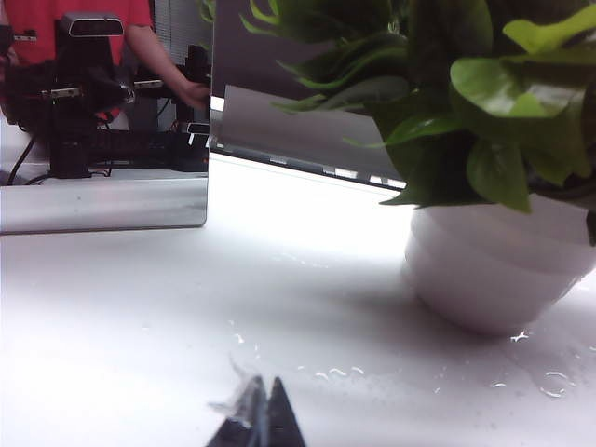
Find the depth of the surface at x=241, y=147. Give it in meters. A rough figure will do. 0.54 m
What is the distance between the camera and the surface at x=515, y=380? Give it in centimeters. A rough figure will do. 31 cm
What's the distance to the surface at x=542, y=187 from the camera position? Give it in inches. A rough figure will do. 9 in
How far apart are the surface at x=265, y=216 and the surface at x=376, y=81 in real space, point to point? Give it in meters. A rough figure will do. 0.21 m
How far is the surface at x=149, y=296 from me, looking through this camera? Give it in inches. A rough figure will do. 12 in
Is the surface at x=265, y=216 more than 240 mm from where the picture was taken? Yes
